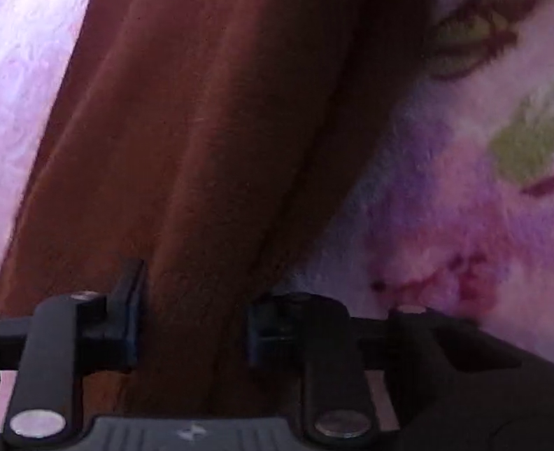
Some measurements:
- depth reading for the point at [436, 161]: 13.2 cm.
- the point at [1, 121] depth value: 48.6 cm.
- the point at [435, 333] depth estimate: 9.1 cm.
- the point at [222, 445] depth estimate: 6.3 cm.
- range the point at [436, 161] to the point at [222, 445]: 9.5 cm.
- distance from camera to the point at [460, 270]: 11.9 cm.
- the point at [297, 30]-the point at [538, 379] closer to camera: The point at [538, 379].
